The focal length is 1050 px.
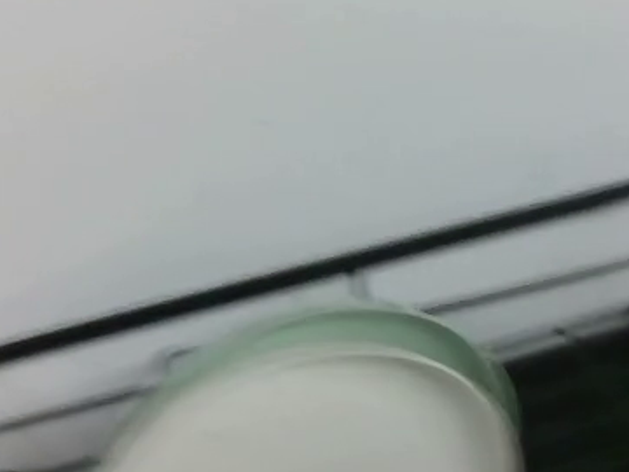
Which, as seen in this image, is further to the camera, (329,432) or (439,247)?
(439,247)

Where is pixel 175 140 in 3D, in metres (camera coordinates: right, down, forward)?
(-0.065, -0.045, 0.496)

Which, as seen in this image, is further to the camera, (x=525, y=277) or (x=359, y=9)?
(x=525, y=277)

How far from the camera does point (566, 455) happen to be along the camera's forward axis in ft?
1.968

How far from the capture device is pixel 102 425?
602 millimetres

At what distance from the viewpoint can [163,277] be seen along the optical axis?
54.5 centimetres

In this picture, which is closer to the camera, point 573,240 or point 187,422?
point 187,422

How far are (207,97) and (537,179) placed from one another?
19.5cm

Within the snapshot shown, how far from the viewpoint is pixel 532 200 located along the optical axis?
58.4 centimetres

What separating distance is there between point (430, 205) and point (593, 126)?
0.313 feet

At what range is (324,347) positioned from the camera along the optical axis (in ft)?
1.395

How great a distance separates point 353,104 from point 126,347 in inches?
7.23

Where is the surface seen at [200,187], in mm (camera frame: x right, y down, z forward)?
(-56, -23, 517)

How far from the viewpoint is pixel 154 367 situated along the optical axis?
0.586 meters

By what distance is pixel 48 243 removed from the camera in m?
0.514

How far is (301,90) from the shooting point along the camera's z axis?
1.636 ft

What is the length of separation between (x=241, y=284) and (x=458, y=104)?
146mm

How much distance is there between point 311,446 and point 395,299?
15.1 cm

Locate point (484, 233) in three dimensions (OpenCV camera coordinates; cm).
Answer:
(9.4, -0.1, 57.9)

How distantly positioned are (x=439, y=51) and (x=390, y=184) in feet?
0.251

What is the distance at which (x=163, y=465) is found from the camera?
444 millimetres
